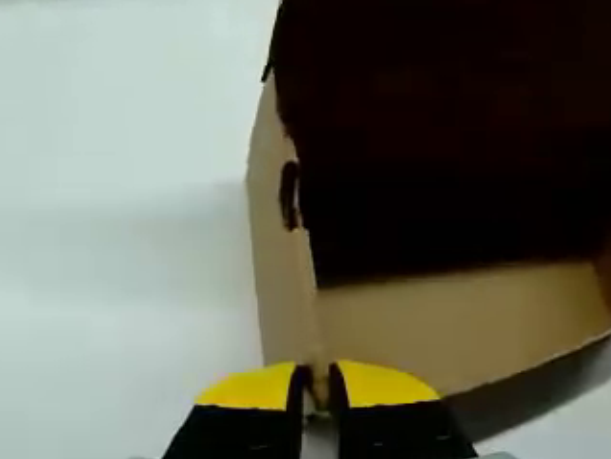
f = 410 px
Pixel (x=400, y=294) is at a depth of 23.5 cm.
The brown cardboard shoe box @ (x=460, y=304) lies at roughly 24.0 cm from the camera.
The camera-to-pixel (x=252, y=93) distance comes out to 29.6 cm.
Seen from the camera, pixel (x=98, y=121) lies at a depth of 24.8 cm.
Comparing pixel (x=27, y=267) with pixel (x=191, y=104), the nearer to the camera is pixel (x=27, y=267).
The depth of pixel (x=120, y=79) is 27.2 cm.
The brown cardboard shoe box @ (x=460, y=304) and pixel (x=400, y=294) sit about 4.2 cm from each other.
